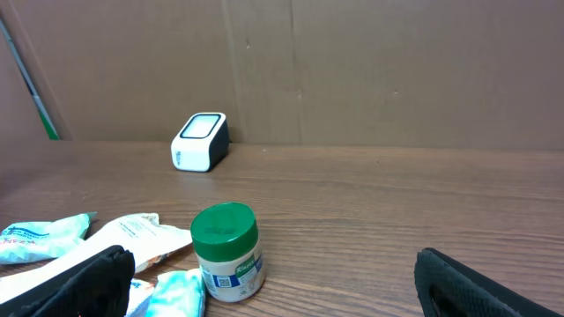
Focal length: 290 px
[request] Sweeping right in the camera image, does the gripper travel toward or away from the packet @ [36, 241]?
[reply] away from
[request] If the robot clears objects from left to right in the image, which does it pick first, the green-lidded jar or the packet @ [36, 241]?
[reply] the packet
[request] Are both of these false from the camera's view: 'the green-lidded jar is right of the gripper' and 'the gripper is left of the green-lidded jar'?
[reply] yes
